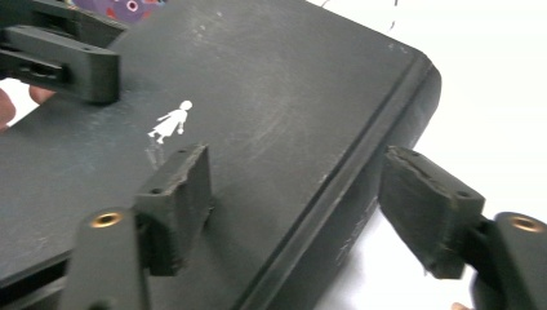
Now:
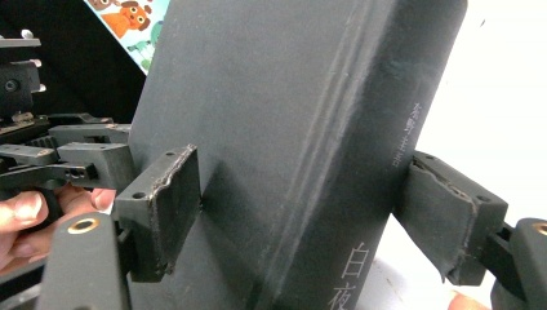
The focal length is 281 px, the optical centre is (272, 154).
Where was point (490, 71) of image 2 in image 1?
[429, 23]
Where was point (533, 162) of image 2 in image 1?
[458, 111]
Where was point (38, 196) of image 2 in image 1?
out of view
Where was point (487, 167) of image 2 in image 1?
hidden
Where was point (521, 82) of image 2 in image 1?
[454, 37]
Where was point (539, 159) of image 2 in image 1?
[463, 109]
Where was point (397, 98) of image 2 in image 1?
moved
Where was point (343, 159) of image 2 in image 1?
moved
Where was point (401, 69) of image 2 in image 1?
moved
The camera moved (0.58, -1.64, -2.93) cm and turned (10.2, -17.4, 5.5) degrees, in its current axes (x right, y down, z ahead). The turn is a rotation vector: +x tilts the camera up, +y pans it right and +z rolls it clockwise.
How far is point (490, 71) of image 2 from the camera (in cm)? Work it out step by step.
Same point in image 1: (429, 23)
Lens distortion: small
Corrected for the turn = (429, 23) rotated by (-10.2, 17.4, -5.5) degrees = (533, 36)
Disparity in x = 533 - 490 = 43 px
Pixels from centre = 533 - 272 = 261 px
Depth = (focal length × move right - pixels from centre × move ahead) / disparity = (281 × 0.58 - 261 × (-2.93)) / 43 = (162.98 - (-764.73)) / 43 = 927.71 / 43 = 21.6 cm
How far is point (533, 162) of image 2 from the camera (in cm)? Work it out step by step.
Same point in image 1: (458, 111)
Lens distortion: small
Corrected for the turn = (458, 111) rotated by (-10.2, 17.4, -5.5) degrees = (606, 129)
Disparity in x = 606 - 533 = 73 px
Pixels from centre = 606 - 272 = 334 px
Depth = (focal length × move right - pixels from centre × move ahead) / disparity = (281 × 0.58 - 334 × (-2.93)) / 73 = (162.98 - (-978.62)) / 73 = 1141.6 / 73 = 15.6 cm
